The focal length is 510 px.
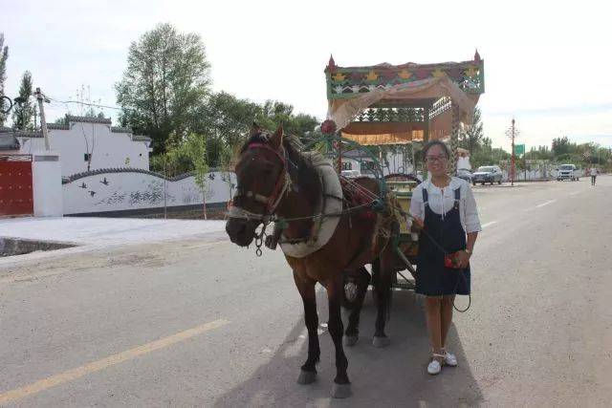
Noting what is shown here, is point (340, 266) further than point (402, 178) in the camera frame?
No

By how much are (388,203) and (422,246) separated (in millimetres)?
544

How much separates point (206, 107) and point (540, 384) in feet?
141

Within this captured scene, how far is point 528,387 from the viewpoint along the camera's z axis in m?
3.67

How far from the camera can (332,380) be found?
3793mm

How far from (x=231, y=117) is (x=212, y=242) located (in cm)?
3372

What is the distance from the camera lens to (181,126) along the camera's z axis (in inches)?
1699

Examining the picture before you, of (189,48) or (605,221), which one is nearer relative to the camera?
(605,221)

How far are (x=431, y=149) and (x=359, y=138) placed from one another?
190 inches

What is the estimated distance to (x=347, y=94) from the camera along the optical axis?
20.4 feet

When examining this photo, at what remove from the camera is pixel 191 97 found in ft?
143

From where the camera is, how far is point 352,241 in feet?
12.7

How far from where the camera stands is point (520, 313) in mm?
5453

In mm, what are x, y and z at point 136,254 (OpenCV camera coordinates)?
(-3304, 987, 9906)

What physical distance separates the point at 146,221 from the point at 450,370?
46.5ft

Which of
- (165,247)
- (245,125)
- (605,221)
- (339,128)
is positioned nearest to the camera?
(339,128)

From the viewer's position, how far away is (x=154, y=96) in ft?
147

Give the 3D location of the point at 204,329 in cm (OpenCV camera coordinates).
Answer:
(-100, 123, 499)

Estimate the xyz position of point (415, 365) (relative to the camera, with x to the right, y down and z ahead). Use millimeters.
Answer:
(886, 1307, 4117)

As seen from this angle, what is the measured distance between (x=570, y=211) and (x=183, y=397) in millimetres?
16431

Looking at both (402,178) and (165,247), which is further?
(165,247)

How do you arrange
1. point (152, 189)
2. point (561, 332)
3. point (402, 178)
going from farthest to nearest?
1. point (152, 189)
2. point (402, 178)
3. point (561, 332)

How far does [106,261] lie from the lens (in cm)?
920
